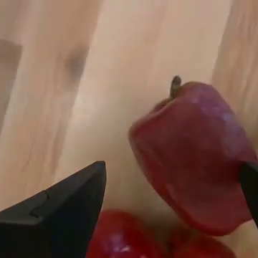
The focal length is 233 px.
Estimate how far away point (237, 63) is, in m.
0.17
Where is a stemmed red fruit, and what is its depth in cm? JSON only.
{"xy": [192, 168], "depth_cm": 11.1}
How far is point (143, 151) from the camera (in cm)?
11.2
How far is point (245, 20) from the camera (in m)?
0.16
